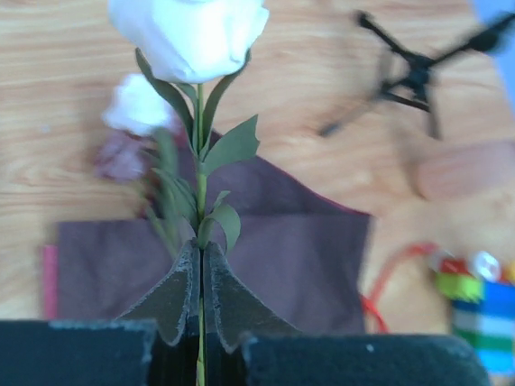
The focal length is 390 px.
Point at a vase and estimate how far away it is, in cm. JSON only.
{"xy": [462, 170], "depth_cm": 42.0}
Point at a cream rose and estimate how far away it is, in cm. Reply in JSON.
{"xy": [191, 29], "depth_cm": 10.7}
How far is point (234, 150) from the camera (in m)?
0.141
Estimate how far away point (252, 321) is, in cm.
7.7
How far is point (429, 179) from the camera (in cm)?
45.5
